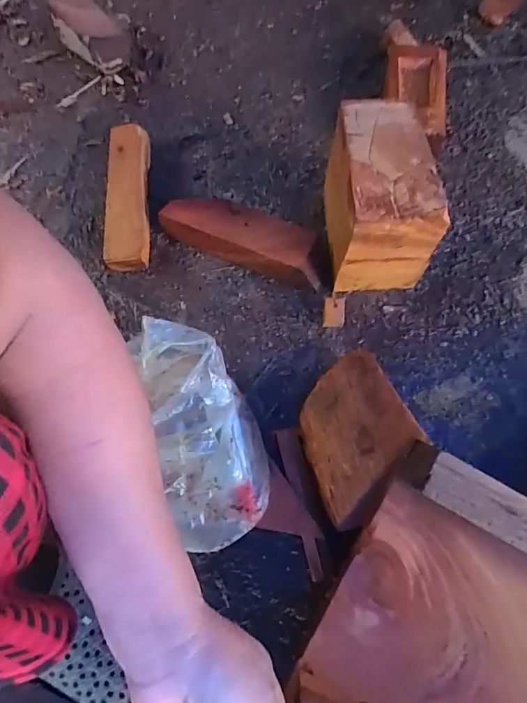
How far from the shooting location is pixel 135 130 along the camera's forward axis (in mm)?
591

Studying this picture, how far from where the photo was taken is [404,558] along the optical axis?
1.218 feet

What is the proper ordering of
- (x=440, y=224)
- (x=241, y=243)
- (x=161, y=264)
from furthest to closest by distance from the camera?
(x=161, y=264) > (x=241, y=243) > (x=440, y=224)

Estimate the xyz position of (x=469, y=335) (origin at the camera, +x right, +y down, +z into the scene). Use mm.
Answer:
(233, -18, 527)

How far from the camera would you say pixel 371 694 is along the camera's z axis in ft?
1.208

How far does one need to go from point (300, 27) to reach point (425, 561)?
746 millimetres

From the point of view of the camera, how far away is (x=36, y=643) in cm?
24.2

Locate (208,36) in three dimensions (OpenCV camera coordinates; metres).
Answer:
(-0.082, -0.471, 0.698)

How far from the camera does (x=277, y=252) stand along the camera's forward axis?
51.5 centimetres

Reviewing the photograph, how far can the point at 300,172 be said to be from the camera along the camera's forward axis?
613 mm

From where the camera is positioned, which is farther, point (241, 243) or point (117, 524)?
point (241, 243)

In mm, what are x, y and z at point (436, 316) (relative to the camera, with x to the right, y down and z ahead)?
(198, -40, 534)

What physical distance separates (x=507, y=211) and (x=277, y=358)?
0.348 meters

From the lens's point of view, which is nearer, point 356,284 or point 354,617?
point 354,617

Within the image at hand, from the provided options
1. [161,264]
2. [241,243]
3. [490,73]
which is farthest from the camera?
[490,73]

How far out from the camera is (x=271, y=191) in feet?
1.961

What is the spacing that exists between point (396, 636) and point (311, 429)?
0.180 m

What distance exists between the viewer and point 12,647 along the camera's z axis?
0.226 meters

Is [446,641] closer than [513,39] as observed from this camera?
Yes

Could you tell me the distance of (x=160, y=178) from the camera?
2.033ft

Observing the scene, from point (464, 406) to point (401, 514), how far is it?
0.595 ft

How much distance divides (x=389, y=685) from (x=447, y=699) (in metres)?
0.045

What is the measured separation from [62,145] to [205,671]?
65.0 cm
